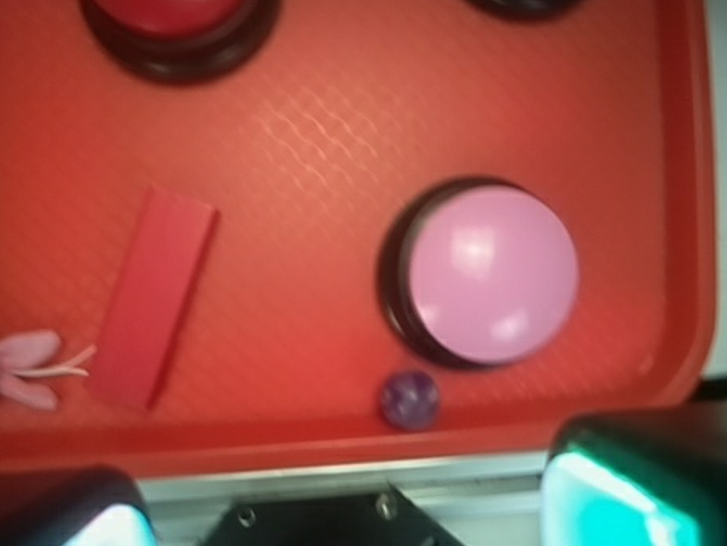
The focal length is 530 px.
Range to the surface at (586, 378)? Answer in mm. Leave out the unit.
252
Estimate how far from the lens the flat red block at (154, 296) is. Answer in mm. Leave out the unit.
215
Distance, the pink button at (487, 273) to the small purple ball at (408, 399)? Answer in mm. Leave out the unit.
61
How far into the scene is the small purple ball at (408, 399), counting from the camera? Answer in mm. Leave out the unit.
220
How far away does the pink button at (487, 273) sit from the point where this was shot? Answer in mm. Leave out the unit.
210
